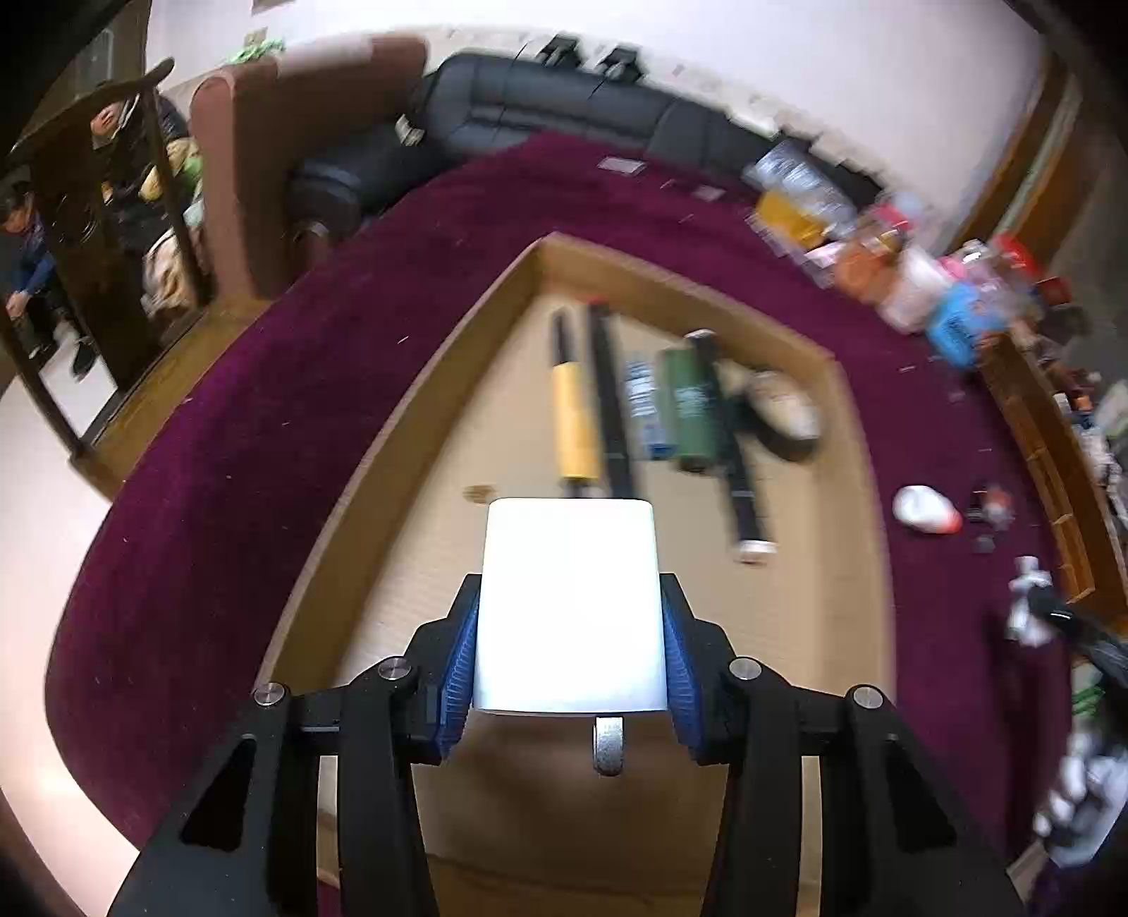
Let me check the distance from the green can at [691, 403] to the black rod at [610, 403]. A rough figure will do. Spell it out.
four centimetres
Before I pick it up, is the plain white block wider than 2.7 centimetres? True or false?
true
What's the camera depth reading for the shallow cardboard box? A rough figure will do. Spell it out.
fourteen centimetres
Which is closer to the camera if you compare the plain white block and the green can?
the plain white block
